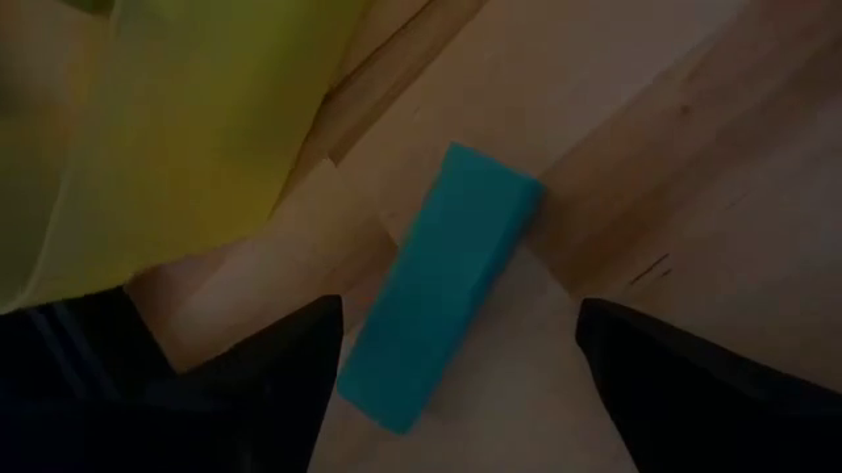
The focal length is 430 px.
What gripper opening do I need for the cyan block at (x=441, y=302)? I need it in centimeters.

Around 2.4 centimeters

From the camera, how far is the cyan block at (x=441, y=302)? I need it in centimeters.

Around 10.6 centimeters

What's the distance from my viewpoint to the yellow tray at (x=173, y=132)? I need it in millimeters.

Around 89 millimeters

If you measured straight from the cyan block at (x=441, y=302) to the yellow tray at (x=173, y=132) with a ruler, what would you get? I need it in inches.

Around 2.8 inches

